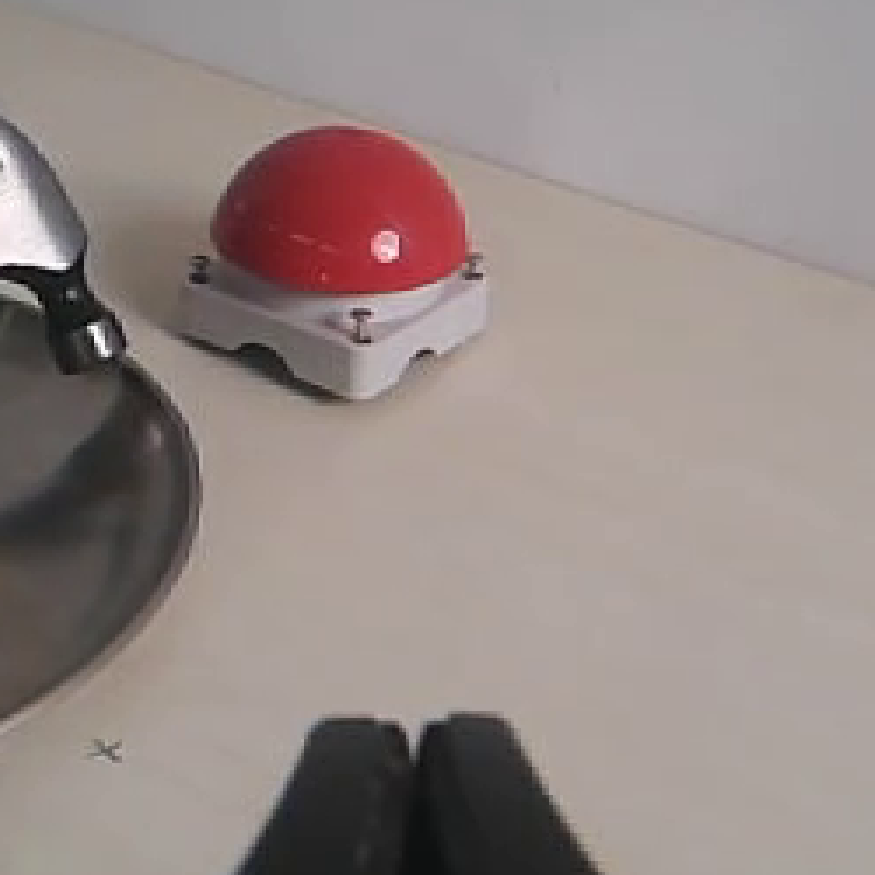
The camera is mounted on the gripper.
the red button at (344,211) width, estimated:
8 centimeters.
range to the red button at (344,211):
58 centimeters.
